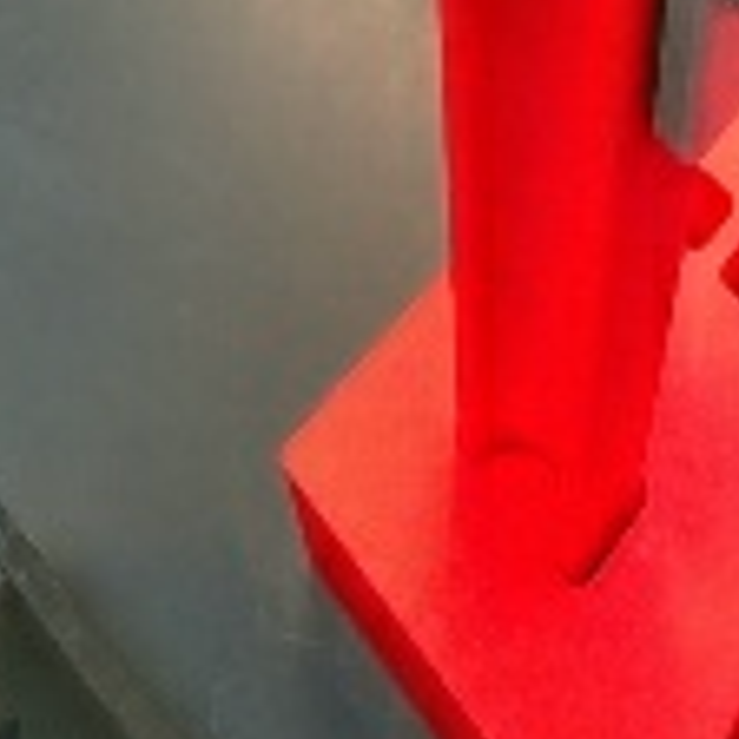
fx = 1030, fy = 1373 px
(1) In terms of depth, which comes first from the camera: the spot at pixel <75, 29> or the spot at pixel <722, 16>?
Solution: spot at pixel <722, 16>
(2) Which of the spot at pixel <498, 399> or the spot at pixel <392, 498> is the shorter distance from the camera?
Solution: spot at pixel <498, 399>
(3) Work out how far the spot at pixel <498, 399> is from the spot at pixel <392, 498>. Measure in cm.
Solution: 4.4
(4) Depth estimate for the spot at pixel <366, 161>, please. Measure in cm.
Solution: 34.1
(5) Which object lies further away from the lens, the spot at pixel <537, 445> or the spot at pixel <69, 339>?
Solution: spot at pixel <69, 339>
